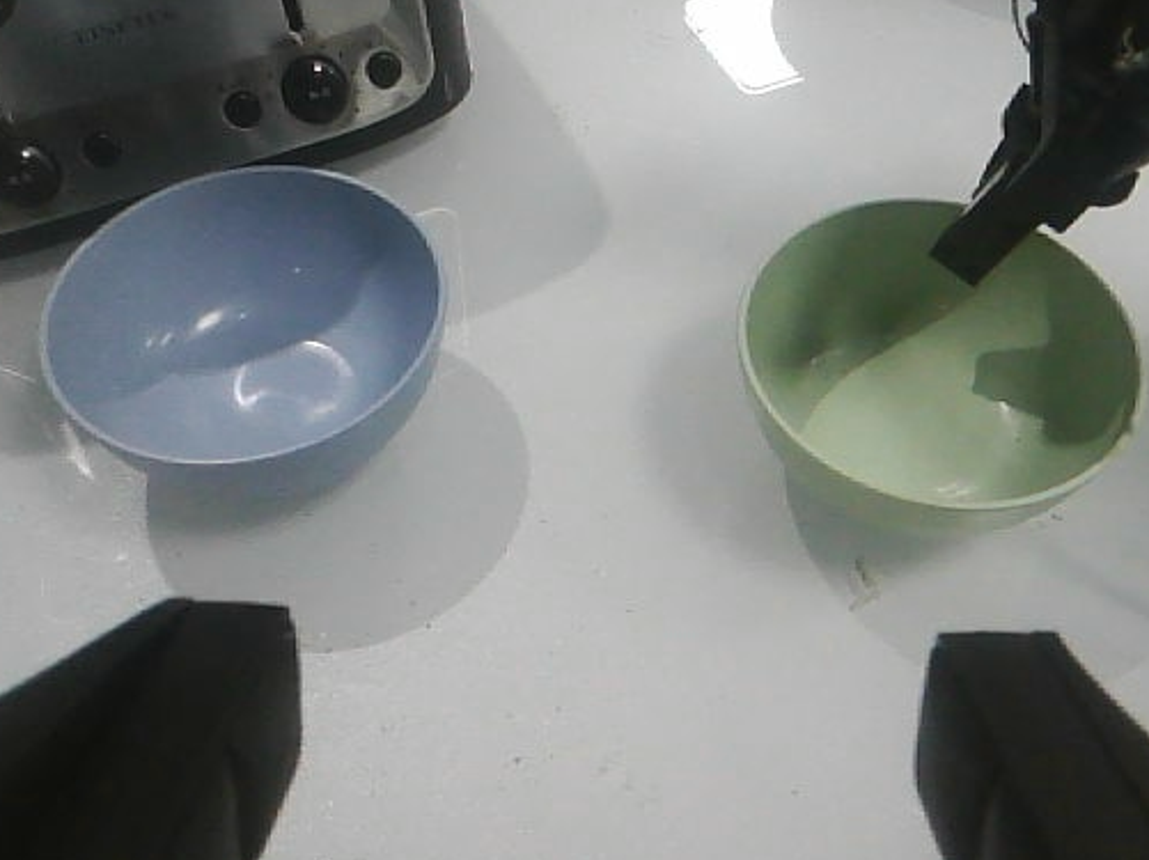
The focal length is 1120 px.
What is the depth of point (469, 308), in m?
0.46
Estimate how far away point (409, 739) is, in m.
0.35
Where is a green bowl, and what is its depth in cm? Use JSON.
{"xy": [925, 400], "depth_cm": 43.0}
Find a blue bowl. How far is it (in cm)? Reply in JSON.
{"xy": [246, 324], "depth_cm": 43.8}
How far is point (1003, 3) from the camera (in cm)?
57.7
